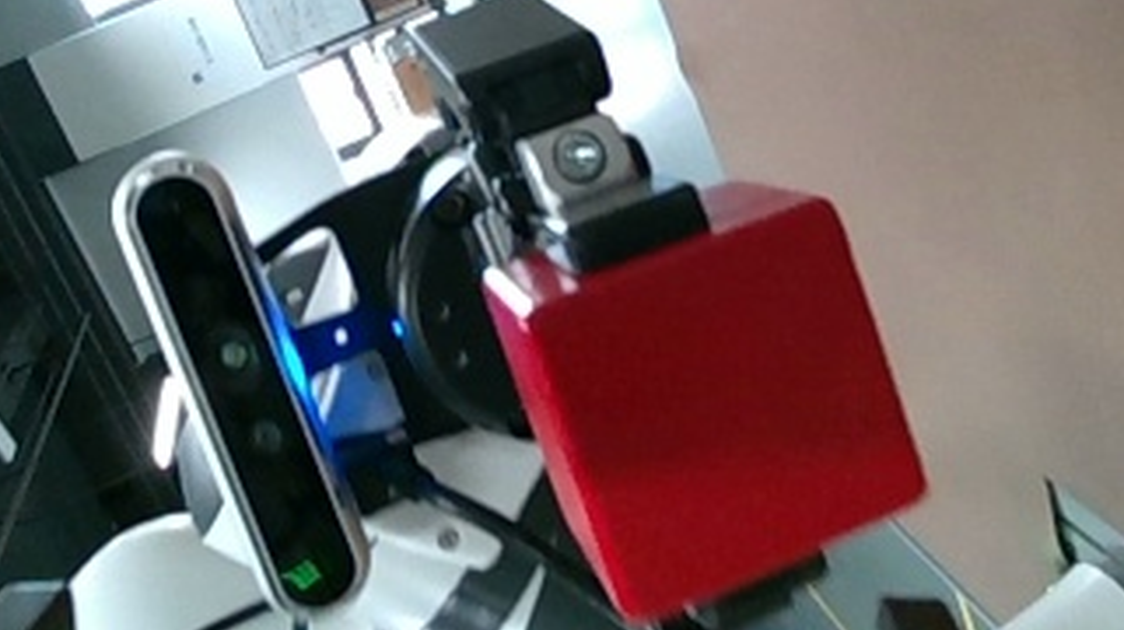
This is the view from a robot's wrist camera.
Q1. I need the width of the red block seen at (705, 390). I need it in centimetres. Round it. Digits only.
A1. 6

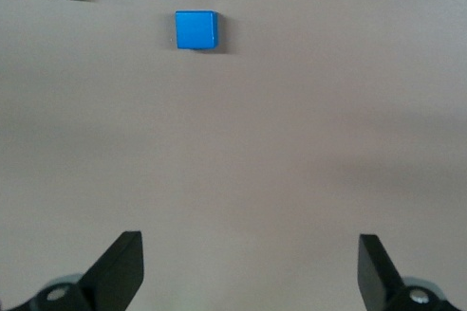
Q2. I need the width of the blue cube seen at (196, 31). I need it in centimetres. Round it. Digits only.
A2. 6

